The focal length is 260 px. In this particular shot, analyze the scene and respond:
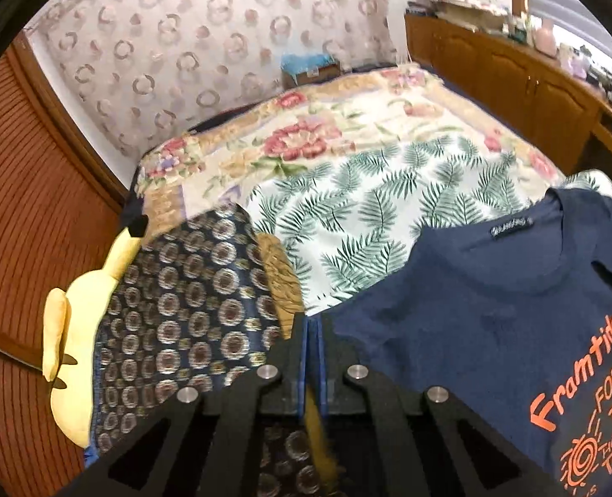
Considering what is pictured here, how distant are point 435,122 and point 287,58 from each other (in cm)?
120.5

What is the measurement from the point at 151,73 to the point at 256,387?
185.1 cm

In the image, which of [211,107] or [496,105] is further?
[211,107]

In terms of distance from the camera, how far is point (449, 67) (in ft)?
4.030

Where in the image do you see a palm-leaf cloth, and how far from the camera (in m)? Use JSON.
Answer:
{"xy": [357, 202], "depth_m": 0.542}

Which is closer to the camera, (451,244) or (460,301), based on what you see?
(460,301)

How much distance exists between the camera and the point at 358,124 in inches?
31.37

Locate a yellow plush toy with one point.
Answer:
[80,332]

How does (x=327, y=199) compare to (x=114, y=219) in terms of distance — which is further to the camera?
(x=114, y=219)

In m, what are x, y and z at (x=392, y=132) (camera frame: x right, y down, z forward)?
(0.276, -0.376, 0.741)

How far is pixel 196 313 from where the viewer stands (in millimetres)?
145

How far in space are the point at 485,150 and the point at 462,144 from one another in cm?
7.8

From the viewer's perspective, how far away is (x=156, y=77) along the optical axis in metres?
1.172

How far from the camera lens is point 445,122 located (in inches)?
28.40

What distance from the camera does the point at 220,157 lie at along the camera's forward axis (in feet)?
2.843

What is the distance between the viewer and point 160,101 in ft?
4.307

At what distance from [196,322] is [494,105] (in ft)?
5.754

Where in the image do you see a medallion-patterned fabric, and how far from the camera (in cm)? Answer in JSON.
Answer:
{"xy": [181, 310], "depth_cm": 14.9}

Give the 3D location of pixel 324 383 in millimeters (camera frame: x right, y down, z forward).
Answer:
(5, 41, 71)

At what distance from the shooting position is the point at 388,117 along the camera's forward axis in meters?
0.793
